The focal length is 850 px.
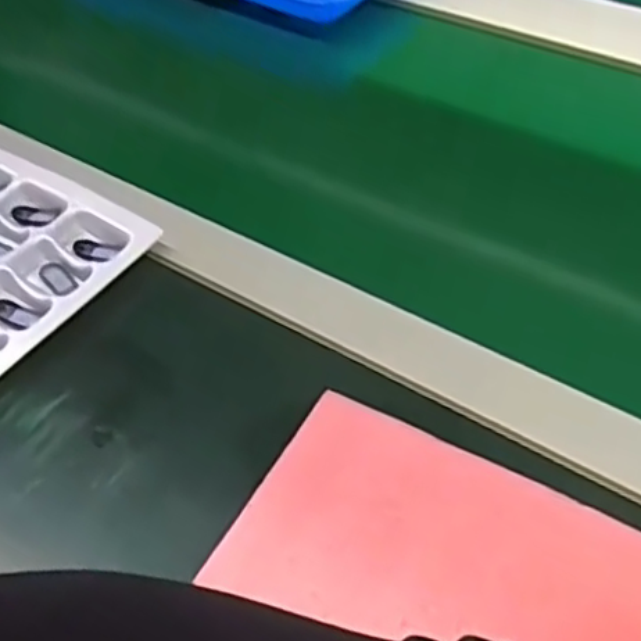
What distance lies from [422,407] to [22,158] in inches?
11.76

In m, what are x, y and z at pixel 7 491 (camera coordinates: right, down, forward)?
(-0.144, 0.079, 0.386)

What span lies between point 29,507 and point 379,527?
15.8 cm

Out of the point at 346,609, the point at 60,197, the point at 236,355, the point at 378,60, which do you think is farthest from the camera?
the point at 378,60

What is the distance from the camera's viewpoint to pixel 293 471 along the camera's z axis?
0.38 metres

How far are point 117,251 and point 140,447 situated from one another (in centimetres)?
13.0

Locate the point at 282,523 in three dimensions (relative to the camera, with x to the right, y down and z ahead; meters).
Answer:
(-0.016, 0.086, 0.362)

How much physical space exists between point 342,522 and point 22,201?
29.3 cm

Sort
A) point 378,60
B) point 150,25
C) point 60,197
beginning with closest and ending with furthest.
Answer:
point 60,197, point 378,60, point 150,25

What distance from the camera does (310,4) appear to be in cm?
65.9

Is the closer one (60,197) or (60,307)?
(60,307)

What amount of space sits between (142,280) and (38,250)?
2.66 inches

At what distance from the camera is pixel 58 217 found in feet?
1.64

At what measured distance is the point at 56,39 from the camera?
3.739 ft

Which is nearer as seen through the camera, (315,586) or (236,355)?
(315,586)

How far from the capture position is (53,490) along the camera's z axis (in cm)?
38.9

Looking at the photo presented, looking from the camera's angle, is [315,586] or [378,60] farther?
[378,60]

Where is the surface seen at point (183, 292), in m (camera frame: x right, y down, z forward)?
(-0.075, -0.015, 0.462)

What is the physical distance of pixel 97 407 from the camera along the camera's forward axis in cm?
42.5

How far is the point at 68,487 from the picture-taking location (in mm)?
391

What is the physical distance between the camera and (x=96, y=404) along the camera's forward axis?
0.43 metres

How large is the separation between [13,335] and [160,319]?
76 mm

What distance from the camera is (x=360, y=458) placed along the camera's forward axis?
0.38 metres
